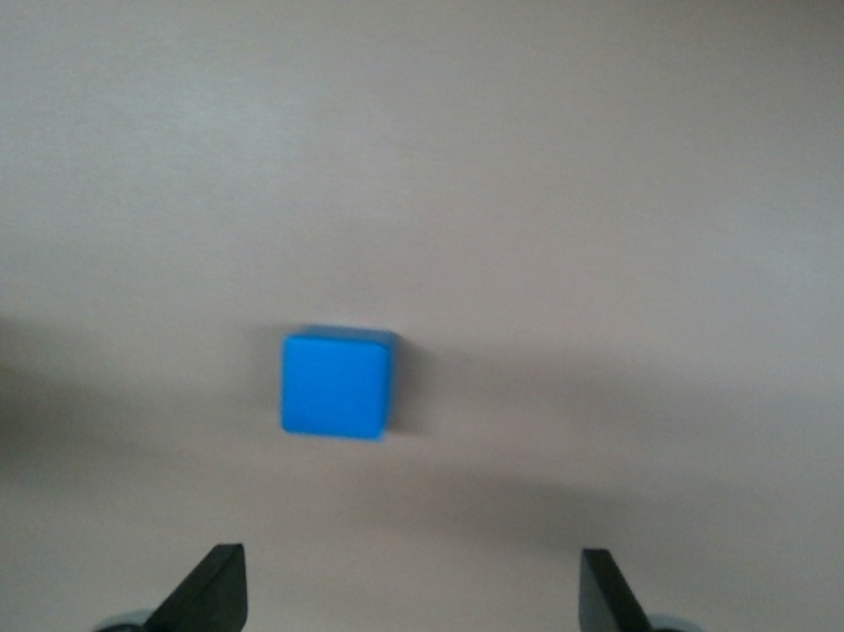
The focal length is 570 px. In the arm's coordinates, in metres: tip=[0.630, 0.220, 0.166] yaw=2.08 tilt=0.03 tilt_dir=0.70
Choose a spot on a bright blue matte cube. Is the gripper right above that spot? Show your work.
Bright blue matte cube: at (337, 368)
Going straight down, the gripper lands at: (433, 416)
Error right in the picture ≈ -0.044 m
Error up in the picture ≈ 0.037 m
Picture right, in the arm's axes = (cos(yaw), sin(yaw)) = (cos(2.08), sin(2.08)) = (-0.487, 0.873)
Picture up, in the arm's axes = (-sin(yaw), cos(yaw)) = (-0.873, -0.487)
Move = error right × picture right + error up × picture up = -0.044 × (-0.487, 0.873) + 0.037 × (-0.873, -0.487) = (-0.011, -0.056) m
Target = tip + move = (0.630, 0.220) + (-0.011, -0.056) = (0.619, 0.164) m
Distance to move = √((-0.011)² + (-0.056)²) = 0.057 m
Lined up (within 0.02 m)? 0.057 ≥ 0.02, so no
